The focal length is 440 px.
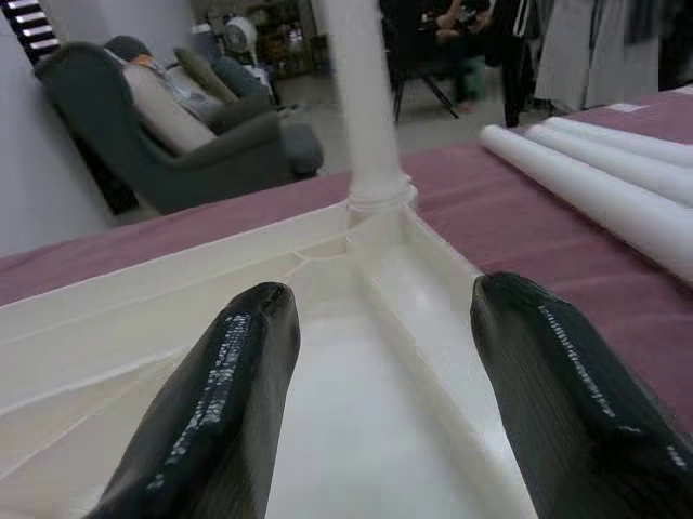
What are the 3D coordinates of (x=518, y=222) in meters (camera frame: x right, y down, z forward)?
(0.133, -0.030, 0.351)

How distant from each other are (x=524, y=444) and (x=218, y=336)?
0.053 metres

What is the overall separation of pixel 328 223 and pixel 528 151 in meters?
0.218

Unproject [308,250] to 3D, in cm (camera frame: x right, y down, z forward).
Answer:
(-2.9, -0.6, 29.6)

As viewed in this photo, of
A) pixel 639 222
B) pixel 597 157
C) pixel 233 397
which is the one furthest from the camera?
pixel 597 157

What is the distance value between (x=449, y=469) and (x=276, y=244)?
178mm

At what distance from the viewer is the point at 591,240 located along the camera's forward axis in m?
0.306

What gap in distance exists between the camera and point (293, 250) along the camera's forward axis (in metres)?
0.296

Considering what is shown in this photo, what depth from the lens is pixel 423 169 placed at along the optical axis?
46.6cm

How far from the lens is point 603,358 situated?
0.063 m

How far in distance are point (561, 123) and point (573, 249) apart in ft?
0.734

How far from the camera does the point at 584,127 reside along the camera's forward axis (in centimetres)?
44.0

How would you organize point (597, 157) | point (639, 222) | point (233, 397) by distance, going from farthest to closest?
point (597, 157) > point (639, 222) > point (233, 397)

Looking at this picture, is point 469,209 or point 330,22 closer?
point 330,22

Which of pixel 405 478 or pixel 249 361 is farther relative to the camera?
pixel 405 478

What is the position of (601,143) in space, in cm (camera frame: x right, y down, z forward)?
(23.4, -10.9, 41.1)

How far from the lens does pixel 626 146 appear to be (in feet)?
1.262

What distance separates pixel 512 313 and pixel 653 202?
0.259 m

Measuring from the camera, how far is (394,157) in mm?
316

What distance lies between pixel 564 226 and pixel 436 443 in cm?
21.6

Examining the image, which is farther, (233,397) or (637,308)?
(637,308)

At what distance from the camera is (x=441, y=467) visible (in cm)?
17.7

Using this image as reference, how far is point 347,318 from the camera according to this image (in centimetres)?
28.0
